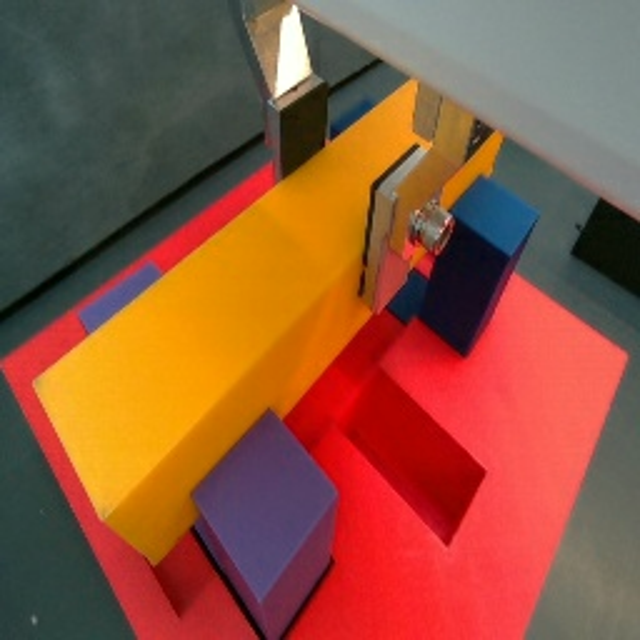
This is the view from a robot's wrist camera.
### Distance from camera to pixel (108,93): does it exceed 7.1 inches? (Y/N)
Y

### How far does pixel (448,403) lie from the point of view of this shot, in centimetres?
The distance from the camera to pixel (448,403) is 18.8 centimetres.

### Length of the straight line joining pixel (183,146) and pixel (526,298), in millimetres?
The distance of pixel (183,146) from pixel (526,298) is about 282 millimetres.

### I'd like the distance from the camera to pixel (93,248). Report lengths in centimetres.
From the lens, pixel (93,248) is about 31.2 centimetres away.

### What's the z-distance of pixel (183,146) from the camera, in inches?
Seen from the camera, pixel (183,146) lies at a depth of 13.4 inches.

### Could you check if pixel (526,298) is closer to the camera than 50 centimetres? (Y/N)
Y

